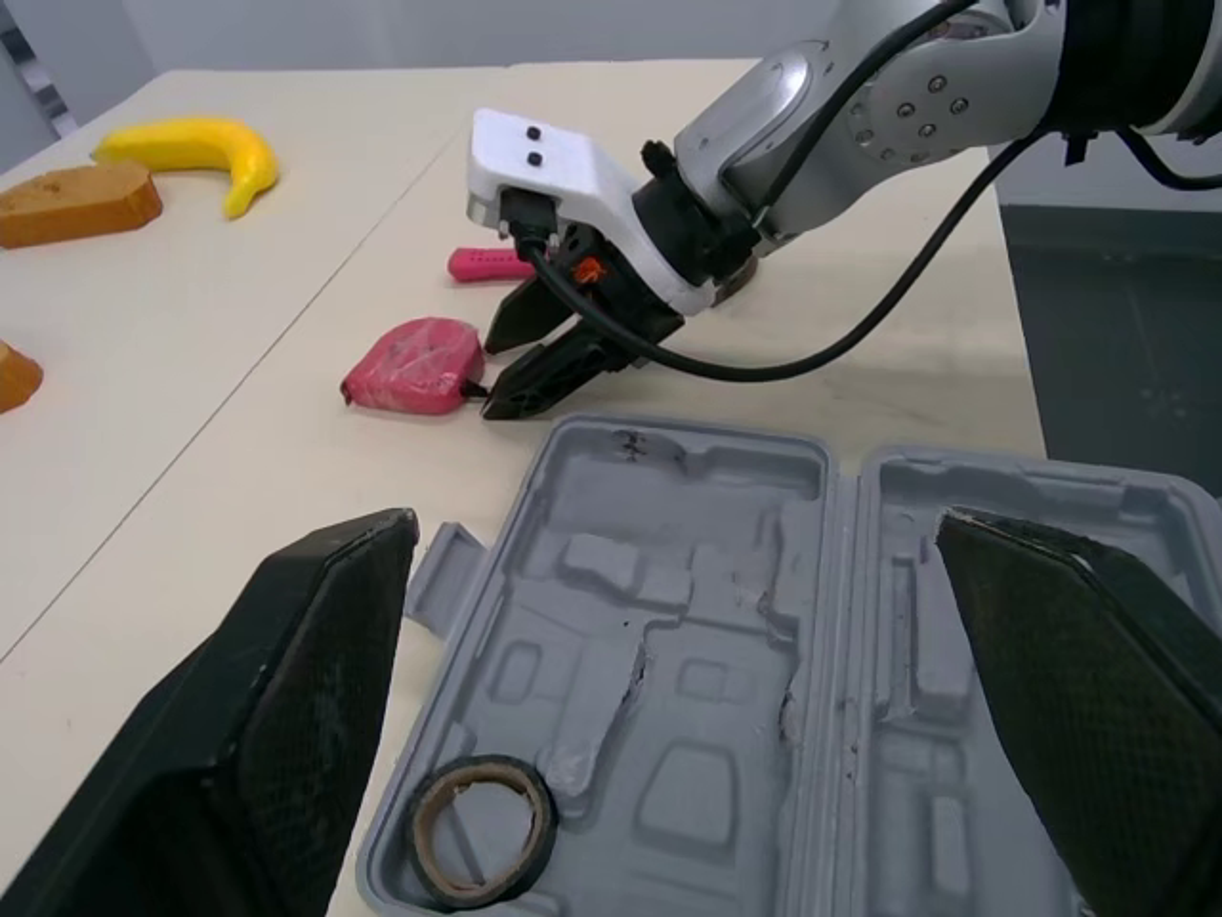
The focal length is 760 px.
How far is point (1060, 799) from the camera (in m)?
0.074
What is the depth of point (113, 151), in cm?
62.7
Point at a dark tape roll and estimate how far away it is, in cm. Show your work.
Location: (506, 772)
Opposite edges: (407, 831), (556, 831)
Apparent span = 556 - 407 = 149 px
Real span ~ 4.6 cm
Depth = focal length * real span / apparent span = 760 * 4.6 / 149 = 23.5 cm
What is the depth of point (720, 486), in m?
0.327
